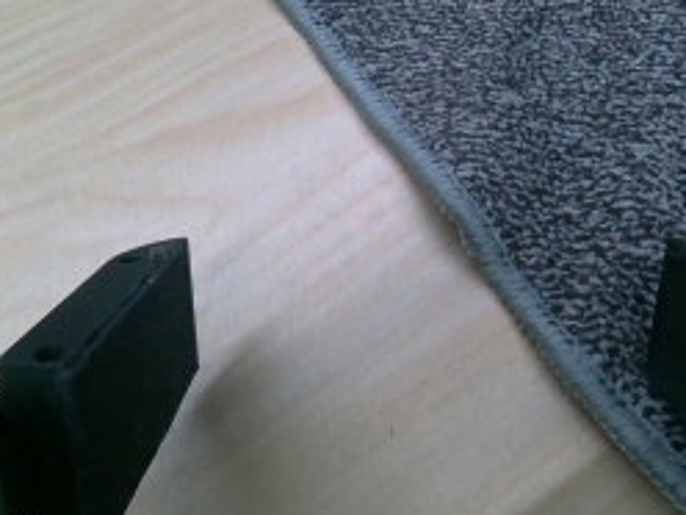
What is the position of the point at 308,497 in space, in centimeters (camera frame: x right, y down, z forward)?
(-0.6, 4.0, 10.0)

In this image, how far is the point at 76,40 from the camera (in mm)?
150

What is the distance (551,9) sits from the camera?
0.136 metres

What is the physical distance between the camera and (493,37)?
0.134 meters

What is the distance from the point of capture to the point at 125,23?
150mm

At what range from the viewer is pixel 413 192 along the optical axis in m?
0.121

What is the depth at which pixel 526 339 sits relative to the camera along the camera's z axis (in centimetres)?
10.6

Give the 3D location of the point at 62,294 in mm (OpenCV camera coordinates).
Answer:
(-55, 7, 121)

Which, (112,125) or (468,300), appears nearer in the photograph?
(468,300)

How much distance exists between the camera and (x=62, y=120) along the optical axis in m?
0.140

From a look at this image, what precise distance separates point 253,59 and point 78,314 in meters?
0.085

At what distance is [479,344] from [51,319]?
0.225ft

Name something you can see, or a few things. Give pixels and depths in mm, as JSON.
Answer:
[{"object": "cloth", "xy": [668, 78], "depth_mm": 125}]

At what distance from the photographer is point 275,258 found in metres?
0.119

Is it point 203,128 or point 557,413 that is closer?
point 557,413

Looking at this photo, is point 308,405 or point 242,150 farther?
point 242,150

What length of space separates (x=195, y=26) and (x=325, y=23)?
32 millimetres

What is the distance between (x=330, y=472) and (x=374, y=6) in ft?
0.344
